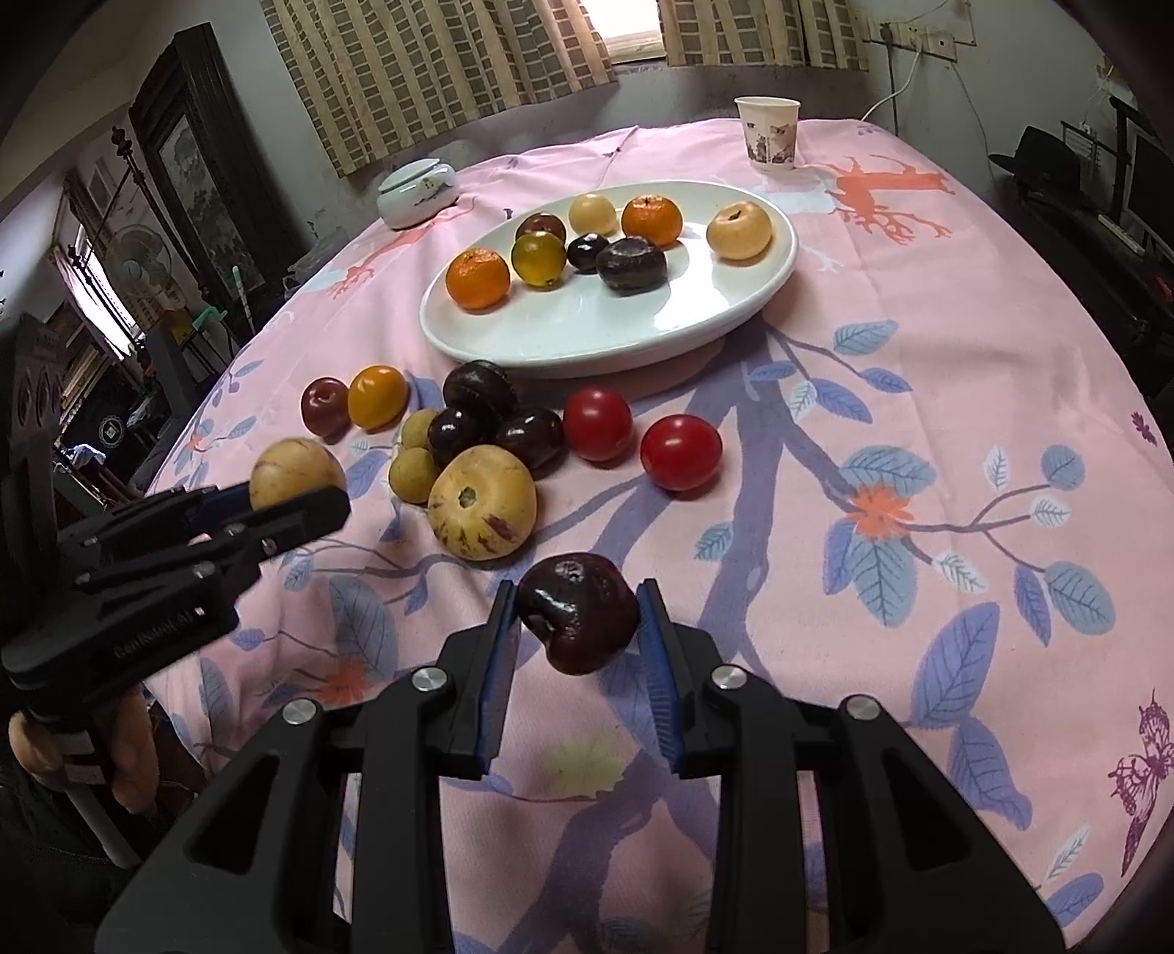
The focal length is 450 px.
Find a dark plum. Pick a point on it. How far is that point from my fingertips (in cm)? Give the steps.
Where the fingertips would meet: pixel (585, 604), depth ≈ 12.9 cm
Dark plum: pixel (577, 613), depth ≈ 10.5 cm
Ahead = object depth − fingertip depth = 10.5 − 12.9 = -2.4 cm
Right of the fingertips ≈ -0.2 cm
Down from the fingertips ≈ -0.5 cm
Total distance = √(ahead² + right² + down²) = √((-2.4)² + (-0.2)² + (-0.5)²) = 2.5 cm
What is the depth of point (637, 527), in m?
0.177
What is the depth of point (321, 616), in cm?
18.9
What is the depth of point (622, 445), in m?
0.189
